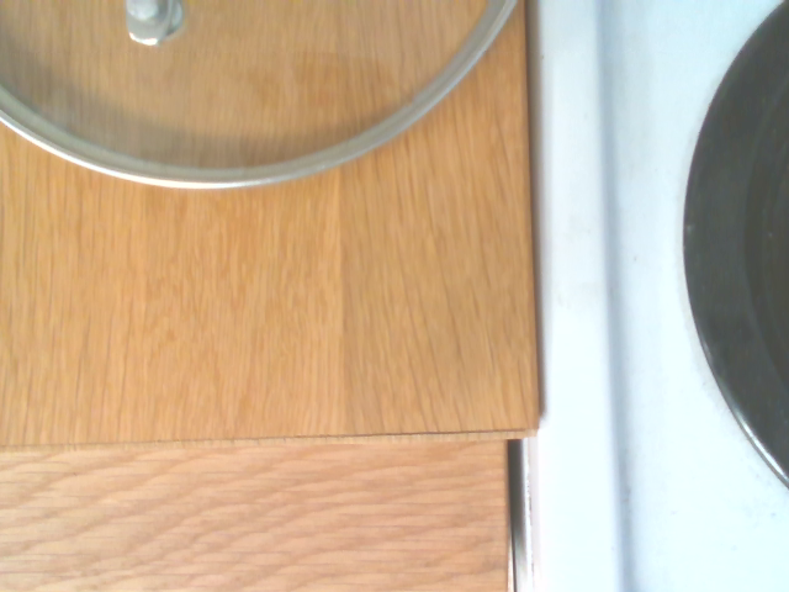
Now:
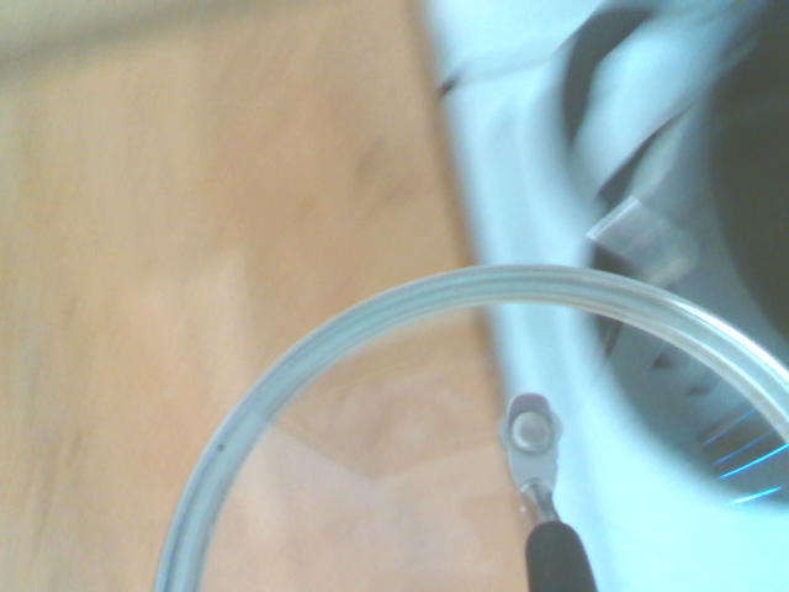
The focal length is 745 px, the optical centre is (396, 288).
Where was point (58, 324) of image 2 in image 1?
out of view
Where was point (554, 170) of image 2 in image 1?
out of view
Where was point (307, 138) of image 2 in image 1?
out of view
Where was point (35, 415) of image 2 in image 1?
out of view
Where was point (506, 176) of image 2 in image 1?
out of view
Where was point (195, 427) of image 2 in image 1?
out of view
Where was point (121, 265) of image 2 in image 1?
out of view
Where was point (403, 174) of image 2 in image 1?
out of view
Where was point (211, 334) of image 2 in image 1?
out of view
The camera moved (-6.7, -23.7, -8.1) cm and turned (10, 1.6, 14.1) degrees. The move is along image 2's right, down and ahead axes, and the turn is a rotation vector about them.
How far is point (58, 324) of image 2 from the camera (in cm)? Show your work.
Same point in image 1: out of view, so can't triangulate
Depth by eye ≈ 36.0 cm
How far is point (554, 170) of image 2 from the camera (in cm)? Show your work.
Same point in image 1: out of view, so can't triangulate
Depth by eye ≈ 34.8 cm
